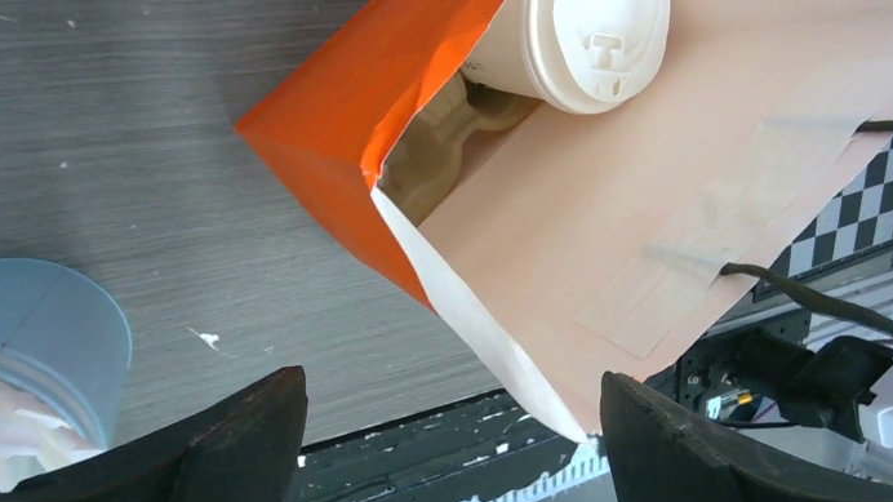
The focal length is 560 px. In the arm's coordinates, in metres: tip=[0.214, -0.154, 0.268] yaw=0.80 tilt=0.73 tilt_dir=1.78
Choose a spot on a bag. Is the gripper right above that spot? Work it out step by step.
Bag: at (580, 238)
Spot straight below the gripper: (285, 245)
Error right in the picture ≈ 0.113 m
Error up in the picture ≈ 0.018 m
Picture right, in the arm's axes = (cos(yaw), sin(yaw)) = (cos(0.80), sin(0.80)) = (0.697, 0.717)
Picture up, in the arm's axes = (-sin(yaw), cos(yaw)) = (-0.717, 0.697)
Move = error right × picture right + error up × picture up = 0.113 × (0.697, 0.717) + 0.018 × (-0.717, 0.697) = (0.066, 0.094) m
Goal = tip + move = (0.214, -0.154) + (0.066, 0.094) = (0.280, -0.060) m
Length of the move = √(0.066² + 0.094²) = 0.115 m
Lined up (within 0.02 m)? 0.115 ≥ 0.02, so no
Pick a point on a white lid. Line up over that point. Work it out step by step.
White lid: at (595, 41)
Spot straight below the gripper: (285, 245)
Error right in the picture ≈ 0.131 m
Error up in the picture ≈ 0.111 m
Picture right, in the arm's axes = (cos(yaw), sin(yaw)) = (cos(0.80), sin(0.80)) = (0.697, 0.717)
Picture up, in the arm's axes = (-sin(yaw), cos(yaw)) = (-0.717, 0.697)
Move = error right × picture right + error up × picture up = 0.131 × (0.697, 0.717) + 0.111 × (-0.717, 0.697) = (0.012, 0.171) m
Goal = tip + move = (0.214, -0.154) + (0.012, 0.171) = (0.226, 0.017) m
Length of the move = √(0.012² + 0.171²) = 0.171 m
Lined up to begin with (within 0.02 m)? 0.171 ≥ 0.02, so no
